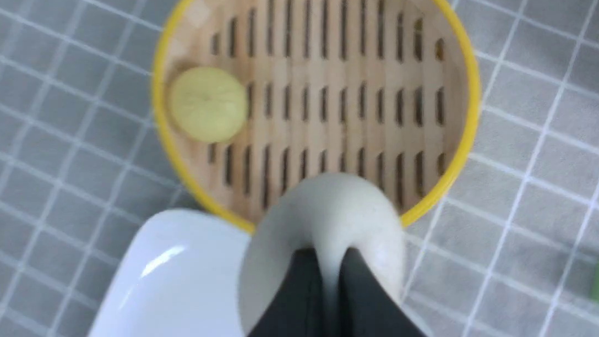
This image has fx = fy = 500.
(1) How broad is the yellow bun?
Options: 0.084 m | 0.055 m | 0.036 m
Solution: 0.055 m
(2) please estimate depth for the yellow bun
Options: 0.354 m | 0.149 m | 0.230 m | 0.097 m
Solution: 0.354 m
